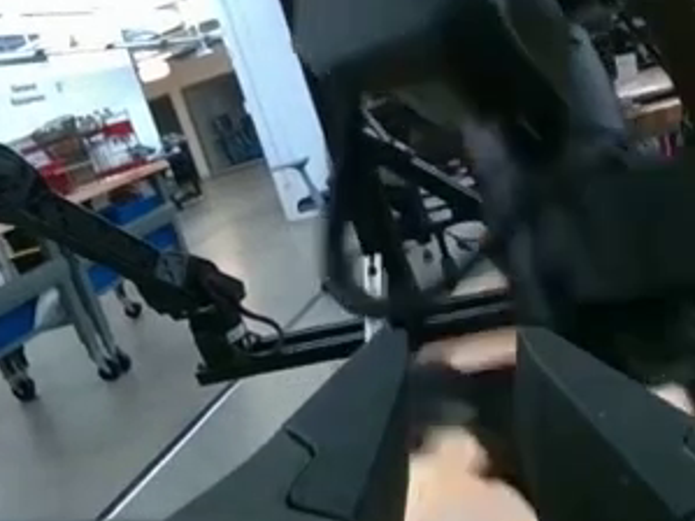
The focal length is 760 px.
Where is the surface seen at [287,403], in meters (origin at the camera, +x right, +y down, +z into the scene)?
(-0.226, 0.544, 2.911)

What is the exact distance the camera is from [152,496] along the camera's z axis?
98.35 inches

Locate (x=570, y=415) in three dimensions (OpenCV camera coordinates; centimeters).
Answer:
(2.5, 1.7, 8.2)

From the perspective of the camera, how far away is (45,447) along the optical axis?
3.145 meters

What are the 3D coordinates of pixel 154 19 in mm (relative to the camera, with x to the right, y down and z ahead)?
(-1301, -1634, 5060)

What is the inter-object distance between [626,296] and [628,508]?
0.141 metres

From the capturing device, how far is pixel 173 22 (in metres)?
5.097

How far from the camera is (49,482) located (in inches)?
109.50

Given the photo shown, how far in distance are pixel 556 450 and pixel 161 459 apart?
278.6 centimetres

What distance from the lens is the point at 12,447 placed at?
327.1 centimetres

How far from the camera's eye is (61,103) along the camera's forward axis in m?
4.815

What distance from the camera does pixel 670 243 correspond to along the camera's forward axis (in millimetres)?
197

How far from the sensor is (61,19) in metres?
4.786

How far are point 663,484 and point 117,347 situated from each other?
3.938 metres

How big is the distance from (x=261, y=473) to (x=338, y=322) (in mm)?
836

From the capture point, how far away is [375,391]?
81 millimetres

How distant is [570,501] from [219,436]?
9.249 feet
